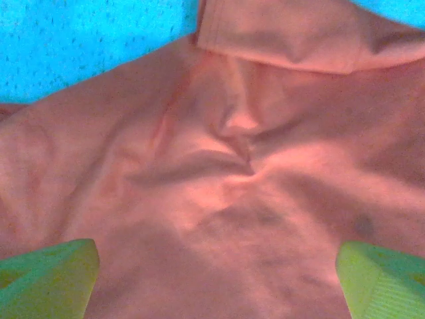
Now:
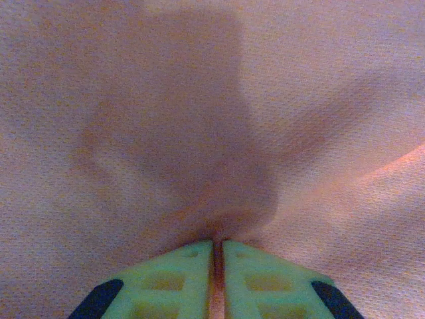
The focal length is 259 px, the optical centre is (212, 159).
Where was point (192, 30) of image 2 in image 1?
[85, 150]
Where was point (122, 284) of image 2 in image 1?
on the gripper
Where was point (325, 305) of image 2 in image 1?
on the gripper
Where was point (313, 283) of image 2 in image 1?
on the gripper
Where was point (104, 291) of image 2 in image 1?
on the gripper
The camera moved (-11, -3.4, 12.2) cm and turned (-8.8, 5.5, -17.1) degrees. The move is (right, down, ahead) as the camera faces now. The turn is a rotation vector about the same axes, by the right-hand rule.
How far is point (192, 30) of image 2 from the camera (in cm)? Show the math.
Same point in image 1: (85, 150)
Lens distortion: small
With the camera's turn undone = (85, 150) rotated by (8.8, -5.5, 17.1) degrees = (64, 64)
Parallax in x = 64 − 192 = -128 px
Pixels from centre = 64 − 212 = -148 px
Depth = (focal length × move right − pixels from centre × move ahead) ÷ parallax = (259 × (-11) − (-148) × 12.2) ÷ (-128) = (-2849 − (-1805.6)) ÷ (-128) = -1043.4 ÷ (-128) = 8.2 cm
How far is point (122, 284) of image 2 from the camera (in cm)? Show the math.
Same point in image 1: it moves with the camera, so can't triangulate
Estimated depth ≈ 6.2 cm
